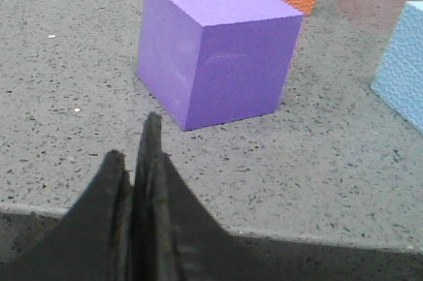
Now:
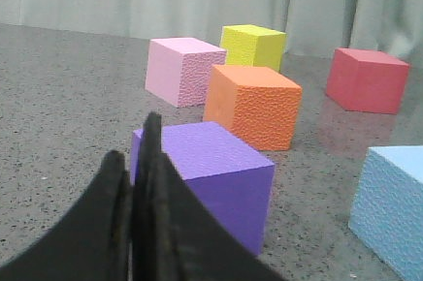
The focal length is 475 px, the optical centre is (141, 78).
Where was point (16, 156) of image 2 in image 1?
[21, 14]
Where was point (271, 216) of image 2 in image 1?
[289, 77]
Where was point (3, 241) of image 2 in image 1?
[10, 93]
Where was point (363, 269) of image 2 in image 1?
[385, 127]
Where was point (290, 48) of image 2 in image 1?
out of view
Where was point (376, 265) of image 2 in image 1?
[399, 124]
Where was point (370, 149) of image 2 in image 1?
[407, 4]
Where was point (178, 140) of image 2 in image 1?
out of view
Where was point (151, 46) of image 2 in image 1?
out of view
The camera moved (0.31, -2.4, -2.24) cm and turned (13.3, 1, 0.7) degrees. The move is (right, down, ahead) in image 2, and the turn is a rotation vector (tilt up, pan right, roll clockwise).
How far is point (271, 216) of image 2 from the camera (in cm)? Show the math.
Match in image 1: (289, 77)
Lens distortion: small
With the camera's turn undone = (289, 77) rotated by (-13.3, -1, -0.7) degrees = (284, 187)
Parallax in y = 187 - 216 = -29 px
Pixels from centre = 187 - 78 = 109 px
Depth = (focal length × move down - pixels from centre × move ahead) / parallax = (475 × (-2.4) - 109 × (-2.24)) / (-29) = (-1140 - (-244.16)) / (-29) = -895.84 / (-29) = 30.9 cm
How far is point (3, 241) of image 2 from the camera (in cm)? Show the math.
Match in image 1: (10, 93)
Lens distortion: small
With the camera's turn undone = (10, 93) rotated by (-13.3, -1, -0.7) degrees = (-3, 208)
Parallax in y = 208 - 241 = -33 px
Pixels from centre = 208 - 78 = 130 px
Depth = (focal length × move down - pixels from centre × move ahead) / parallax = (475 × (-2.4) - 130 × (-2.24)) / (-33) = (-1140 - (-291.2)) / (-33) = -848.8 / (-33) = 25.7 cm
